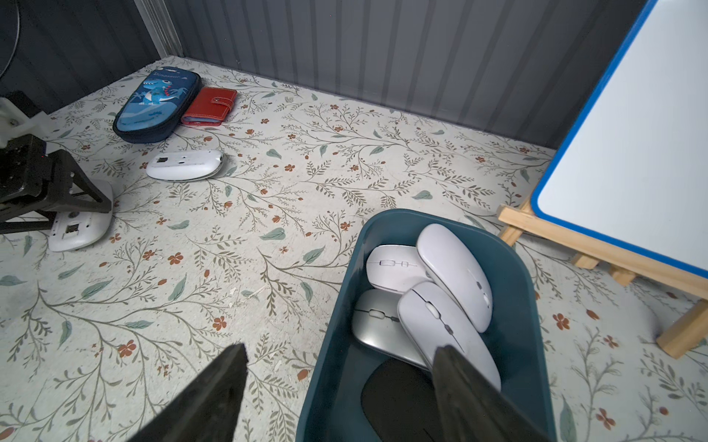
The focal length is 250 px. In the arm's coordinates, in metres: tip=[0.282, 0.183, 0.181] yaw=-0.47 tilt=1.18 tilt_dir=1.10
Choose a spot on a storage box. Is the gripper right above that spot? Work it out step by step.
Storage box: pixel (333, 419)
Where the gripper would land: (340, 410)
Error right in the image ≈ -0.007 m
Error up in the image ≈ -0.007 m
Image right, in the arm's axes = (cos(yaw), sin(yaw)) = (cos(-0.47), sin(-0.47)) = (0.892, -0.453)
Image up, in the arm's axes = (-sin(yaw), cos(yaw)) = (0.453, 0.892)
Move = error right · image right + error up · image up = -0.007 · (0.892, -0.453) + (-0.007) · (0.453, 0.892) = (-0.009, -0.003) m
New position = tip + move = (0.282, 0.183) + (-0.009, -0.003) = (0.273, 0.180) m
Length of the move = √((-0.009)² + (-0.003)²) = 0.009 m
Lined up (within 0.02 m)? 0.009 < 0.02, so yes
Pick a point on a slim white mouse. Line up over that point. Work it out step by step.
Slim white mouse: pixel (453, 267)
Where the gripper would land: (340, 410)
Error right in the image ≈ 0.109 m
Error up in the image ≈ 0.103 m
Image right, in the arm's axes = (cos(yaw), sin(yaw)) = (cos(-0.47), sin(-0.47)) = (0.892, -0.453)
Image up, in the arm's axes = (-sin(yaw), cos(yaw)) = (0.453, 0.892)
Move = error right · image right + error up · image up = 0.109 · (0.892, -0.453) + 0.103 · (0.453, 0.892) = (0.144, 0.042) m
New position = tip + move = (0.282, 0.183) + (0.144, 0.042) = (0.426, 0.225) m
Length of the move = √(0.144² + 0.042²) = 0.150 m
Lined up already (within 0.02 m)? 0.150 ≥ 0.02, so no
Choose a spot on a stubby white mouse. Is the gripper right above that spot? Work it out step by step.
Stubby white mouse: pixel (394, 264)
Where the gripper would land: (340, 410)
Error right in the image ≈ 0.058 m
Error up in the image ≈ 0.122 m
Image right, in the arm's axes = (cos(yaw), sin(yaw)) = (cos(-0.47), sin(-0.47)) = (0.892, -0.453)
Image up, in the arm's axes = (-sin(yaw), cos(yaw)) = (0.453, 0.892)
Move = error right · image right + error up · image up = 0.058 · (0.892, -0.453) + 0.122 · (0.453, 0.892) = (0.107, 0.083) m
New position = tip + move = (0.282, 0.183) + (0.107, 0.083) = (0.389, 0.266) m
Length of the move = √(0.107² + 0.083²) = 0.135 m
Lined up (within 0.02 m)? 0.135 ≥ 0.02, so no
